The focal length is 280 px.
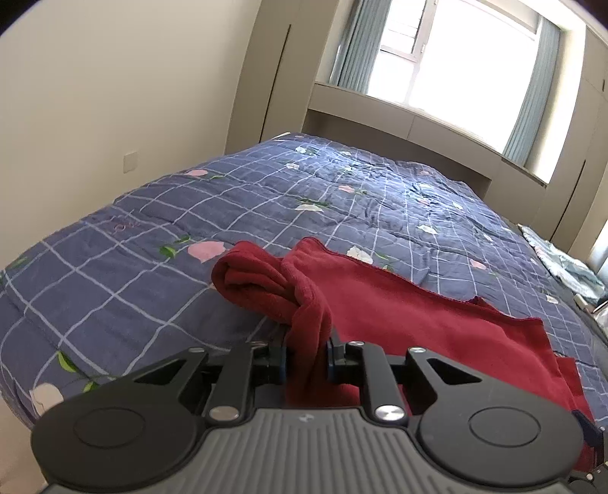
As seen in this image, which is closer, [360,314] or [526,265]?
[360,314]

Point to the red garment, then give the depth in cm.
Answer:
(418, 319), 28.0 cm

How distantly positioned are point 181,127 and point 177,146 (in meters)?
0.11

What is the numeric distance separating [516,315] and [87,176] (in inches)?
56.33

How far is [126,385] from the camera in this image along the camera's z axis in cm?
6.3

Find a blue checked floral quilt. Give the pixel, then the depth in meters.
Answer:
(265, 198), 0.494 meters

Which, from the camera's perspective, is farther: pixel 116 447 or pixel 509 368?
pixel 509 368

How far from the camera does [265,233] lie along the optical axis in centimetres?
39.7

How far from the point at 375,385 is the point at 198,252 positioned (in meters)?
0.28

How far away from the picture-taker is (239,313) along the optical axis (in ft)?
0.82

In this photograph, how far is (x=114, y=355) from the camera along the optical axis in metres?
0.17

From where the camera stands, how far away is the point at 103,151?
35.33 inches

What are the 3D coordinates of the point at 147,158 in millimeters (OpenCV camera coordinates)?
(-812, -533, 1188)

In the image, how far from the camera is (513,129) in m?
1.68

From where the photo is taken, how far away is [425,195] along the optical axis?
89.6 cm

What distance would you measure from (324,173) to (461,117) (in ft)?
6.50

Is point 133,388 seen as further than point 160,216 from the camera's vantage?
No

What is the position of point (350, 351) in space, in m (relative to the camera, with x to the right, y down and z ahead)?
(0.017, 0.035, 0.107)

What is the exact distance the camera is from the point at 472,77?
1710 mm
